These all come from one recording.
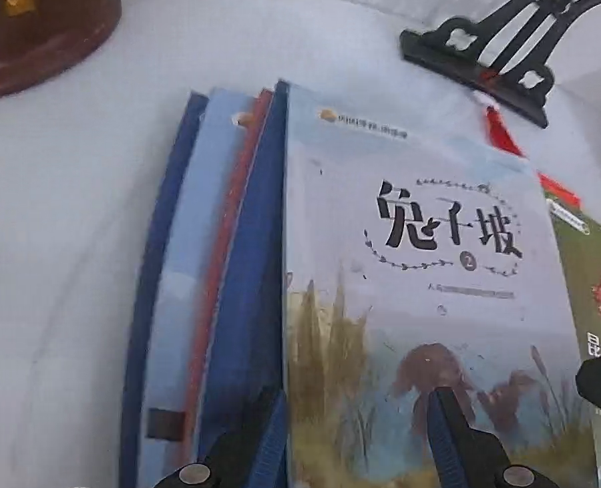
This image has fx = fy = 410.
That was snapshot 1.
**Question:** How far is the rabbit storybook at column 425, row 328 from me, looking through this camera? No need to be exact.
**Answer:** 16 cm

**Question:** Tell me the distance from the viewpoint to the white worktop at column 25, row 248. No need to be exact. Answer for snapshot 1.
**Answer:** 15 cm

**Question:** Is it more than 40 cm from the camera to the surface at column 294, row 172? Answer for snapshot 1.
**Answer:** no

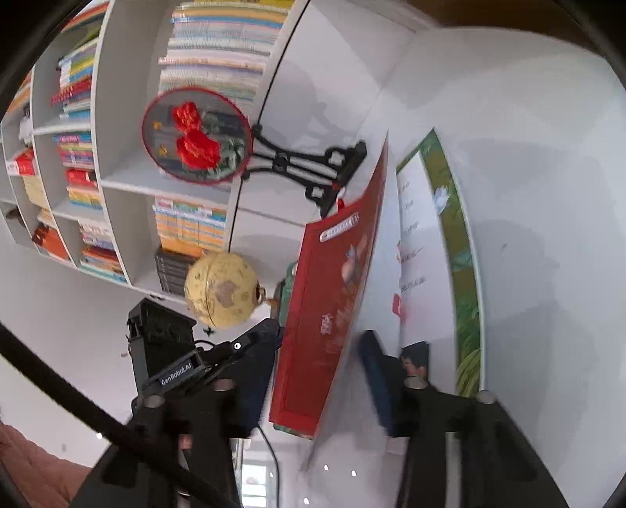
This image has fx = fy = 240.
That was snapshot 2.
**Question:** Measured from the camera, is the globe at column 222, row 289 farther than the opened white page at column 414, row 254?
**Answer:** yes

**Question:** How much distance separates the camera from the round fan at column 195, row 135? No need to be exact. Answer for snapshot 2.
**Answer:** 29 cm

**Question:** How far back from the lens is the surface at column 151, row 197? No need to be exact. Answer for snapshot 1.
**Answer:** 18 cm

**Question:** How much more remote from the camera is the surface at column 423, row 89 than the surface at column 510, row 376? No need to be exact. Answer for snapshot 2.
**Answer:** 11 cm

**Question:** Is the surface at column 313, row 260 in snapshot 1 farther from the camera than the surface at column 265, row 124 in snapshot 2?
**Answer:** no

